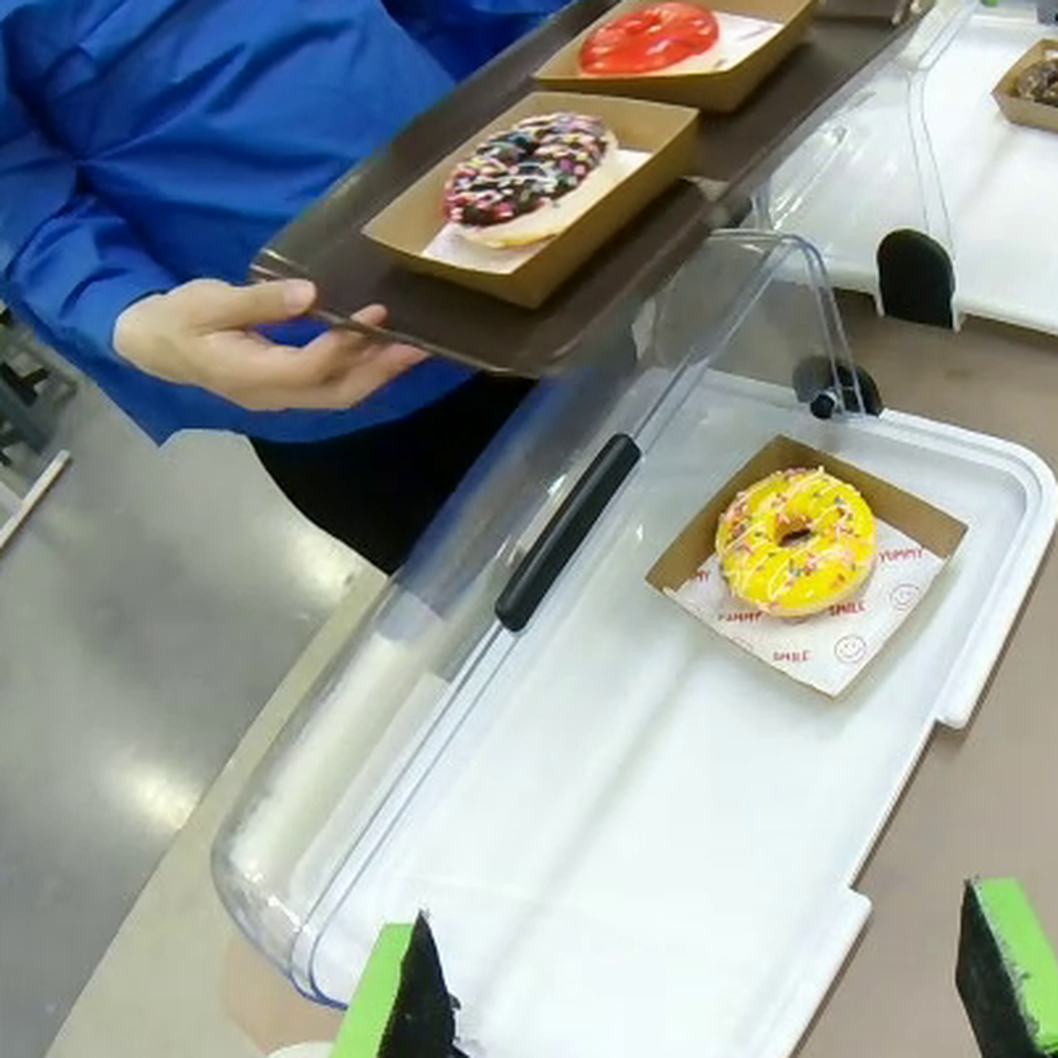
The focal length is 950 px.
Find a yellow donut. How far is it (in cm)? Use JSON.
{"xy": [798, 538], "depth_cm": 54.7}
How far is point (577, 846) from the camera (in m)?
0.514
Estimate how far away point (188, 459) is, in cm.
242.7
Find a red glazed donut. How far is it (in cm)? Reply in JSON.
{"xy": [656, 38], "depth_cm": 46.8}
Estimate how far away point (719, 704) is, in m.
0.533
